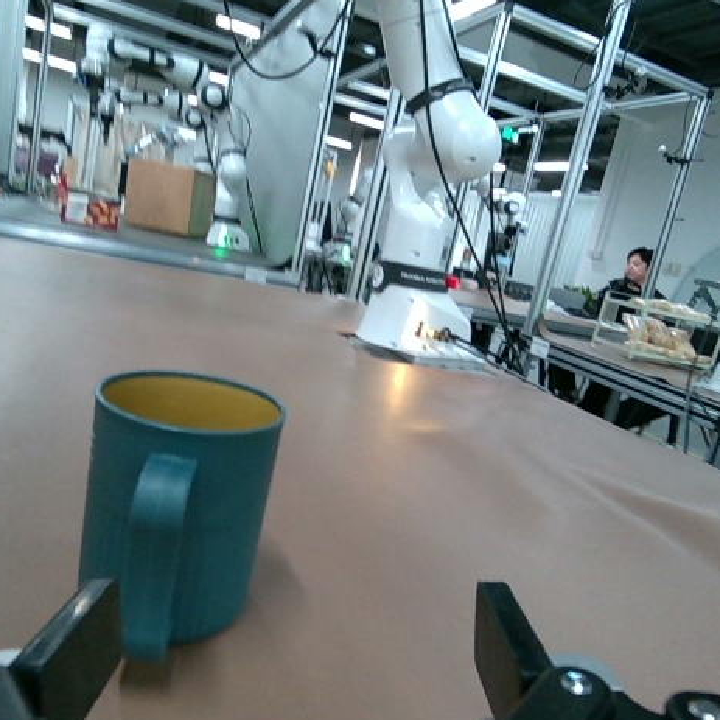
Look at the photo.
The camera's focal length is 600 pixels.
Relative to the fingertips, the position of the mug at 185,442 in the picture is higher.
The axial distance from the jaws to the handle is 45 millimetres.
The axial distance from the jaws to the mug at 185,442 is 65 millimetres.
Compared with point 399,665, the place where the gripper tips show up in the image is higher.
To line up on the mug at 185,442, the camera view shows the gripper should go up.
